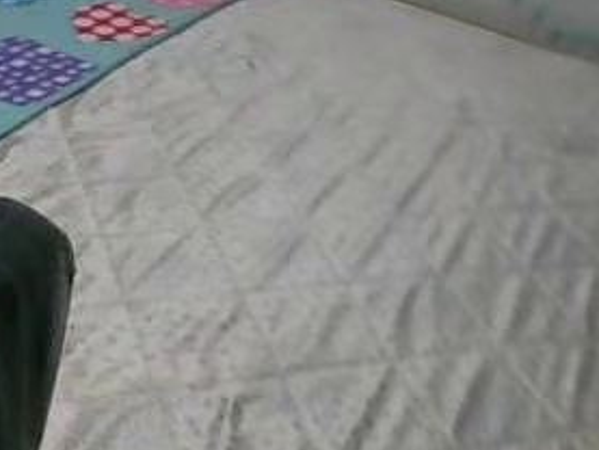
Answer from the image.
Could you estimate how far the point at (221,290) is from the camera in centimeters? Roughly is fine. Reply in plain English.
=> 73 cm.
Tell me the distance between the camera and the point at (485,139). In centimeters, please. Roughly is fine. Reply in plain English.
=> Depth: 102 cm.
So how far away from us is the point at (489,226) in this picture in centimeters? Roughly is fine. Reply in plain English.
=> The depth is 87 cm.
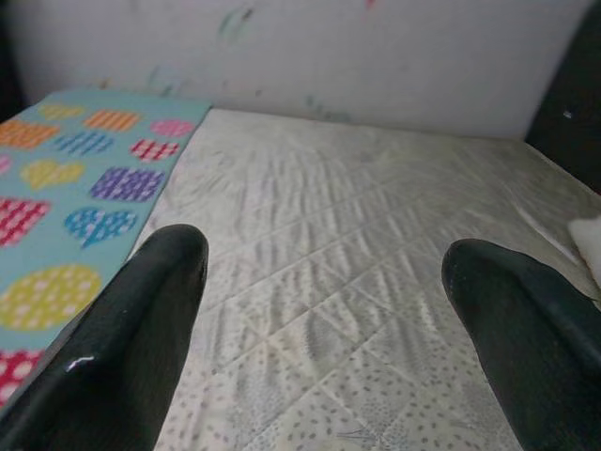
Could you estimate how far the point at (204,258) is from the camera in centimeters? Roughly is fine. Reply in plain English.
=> 10 cm.
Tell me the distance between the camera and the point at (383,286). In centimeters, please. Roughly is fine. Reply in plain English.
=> Depth: 67 cm.
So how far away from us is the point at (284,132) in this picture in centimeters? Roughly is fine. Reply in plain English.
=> The depth is 119 cm.
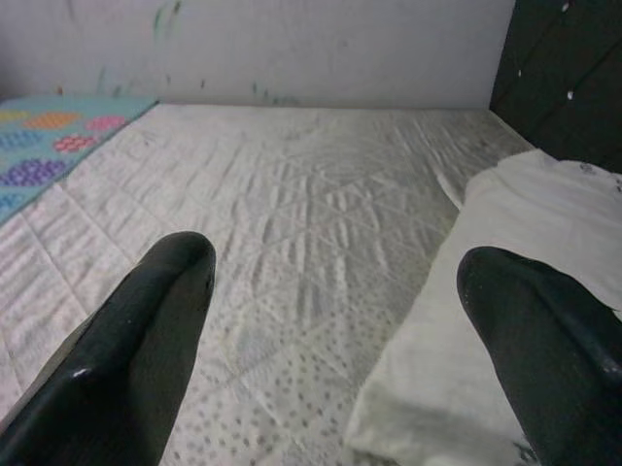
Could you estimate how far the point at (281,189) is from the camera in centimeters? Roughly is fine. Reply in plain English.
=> 87 cm.
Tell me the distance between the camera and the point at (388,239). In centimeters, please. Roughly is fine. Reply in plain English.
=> Depth: 73 cm.
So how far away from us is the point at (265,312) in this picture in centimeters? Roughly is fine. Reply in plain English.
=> The depth is 57 cm.
